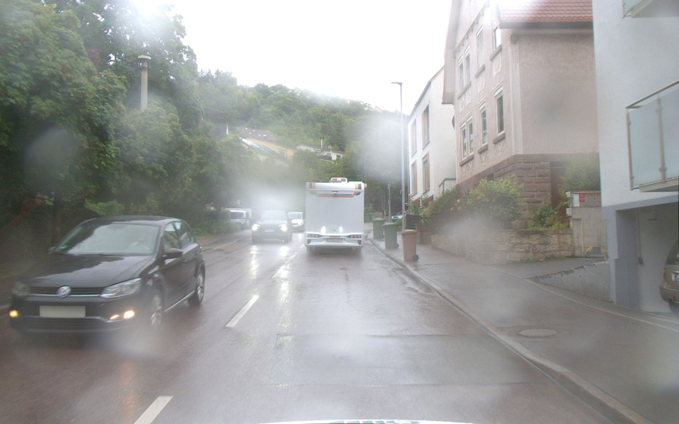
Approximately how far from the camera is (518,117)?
61.2ft

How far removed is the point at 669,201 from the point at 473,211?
9.18 metres

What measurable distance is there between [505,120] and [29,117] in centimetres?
1471

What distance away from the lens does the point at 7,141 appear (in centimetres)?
959

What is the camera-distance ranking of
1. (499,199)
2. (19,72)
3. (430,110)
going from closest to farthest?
(19,72), (499,199), (430,110)

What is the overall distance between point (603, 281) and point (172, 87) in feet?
108

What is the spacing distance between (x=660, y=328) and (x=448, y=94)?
21.5 meters

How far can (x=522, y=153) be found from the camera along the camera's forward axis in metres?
18.5

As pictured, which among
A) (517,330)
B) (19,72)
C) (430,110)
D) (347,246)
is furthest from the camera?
(430,110)

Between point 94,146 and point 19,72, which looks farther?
point 94,146

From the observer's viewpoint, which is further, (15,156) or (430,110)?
(430,110)

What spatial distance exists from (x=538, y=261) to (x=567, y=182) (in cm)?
296

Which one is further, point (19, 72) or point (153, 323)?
point (19, 72)

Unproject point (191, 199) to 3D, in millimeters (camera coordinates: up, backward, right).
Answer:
(498, -32621, -8781)

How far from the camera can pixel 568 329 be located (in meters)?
7.13

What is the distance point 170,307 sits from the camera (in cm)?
764

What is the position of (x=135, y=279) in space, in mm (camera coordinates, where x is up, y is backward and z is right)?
(-848, -7145, -2622)

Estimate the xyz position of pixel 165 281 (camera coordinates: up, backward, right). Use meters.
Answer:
(-0.91, -7.47, -2.35)

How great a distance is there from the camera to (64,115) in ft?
33.2

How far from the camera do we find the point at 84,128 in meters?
11.1

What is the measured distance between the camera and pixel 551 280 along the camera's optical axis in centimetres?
1219

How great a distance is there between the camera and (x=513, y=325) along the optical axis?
7814 mm

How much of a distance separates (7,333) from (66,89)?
487cm
